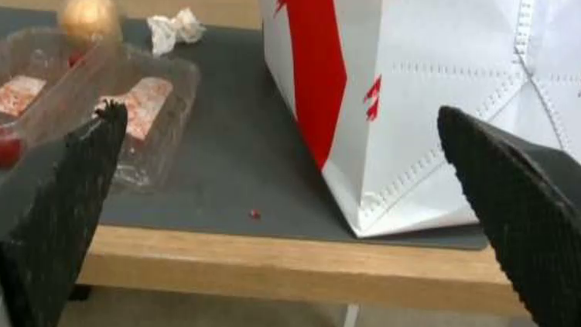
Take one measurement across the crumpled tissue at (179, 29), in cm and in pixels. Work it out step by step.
True size ≈ 8.1 cm
Endpoints: (150, 37), (203, 24)
Size in pixels = sqrt((203 - 150)^2 + (37 - 24)^2) = 55 px
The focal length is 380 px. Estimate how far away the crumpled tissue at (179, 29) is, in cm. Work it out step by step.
Depth = focal length * true size / size in pixels = 380 * 8.1 / 55 = 56.0 cm
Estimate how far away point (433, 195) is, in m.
0.270
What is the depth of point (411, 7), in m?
0.226
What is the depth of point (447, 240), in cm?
27.8
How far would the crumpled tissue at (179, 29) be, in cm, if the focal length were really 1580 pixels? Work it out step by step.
Depth = focal length * true size / size in pixels = 1580 * 8.1 / 55 = 232.7 cm
